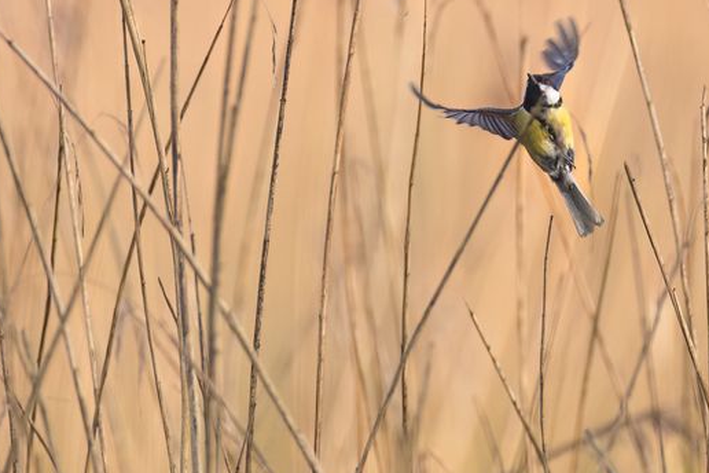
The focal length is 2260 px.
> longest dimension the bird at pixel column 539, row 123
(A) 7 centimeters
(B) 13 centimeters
(B)
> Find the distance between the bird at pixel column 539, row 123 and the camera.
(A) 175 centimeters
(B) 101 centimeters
(A)
